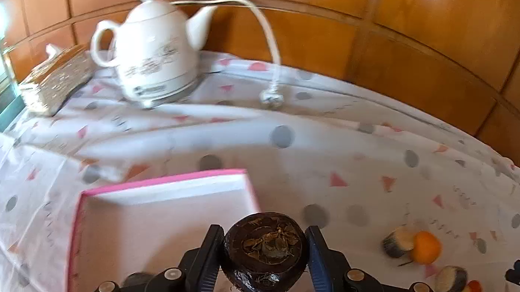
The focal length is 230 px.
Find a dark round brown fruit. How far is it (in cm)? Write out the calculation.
Position in the image: (266, 255)
Edges: (224, 251), (307, 260)
Size in the image = √((307 − 224)² + (260 − 251)²) = 83 px
Actual size ≈ 3.8 cm
Distance = focal length × actual size ÷ size in the image = 230 × 3.8 ÷ 83 = 10.5 cm
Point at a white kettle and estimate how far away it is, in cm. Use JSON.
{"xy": [154, 57], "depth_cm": 28.1}
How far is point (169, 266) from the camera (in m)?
0.181
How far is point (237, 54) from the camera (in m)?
0.415
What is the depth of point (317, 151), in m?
0.299
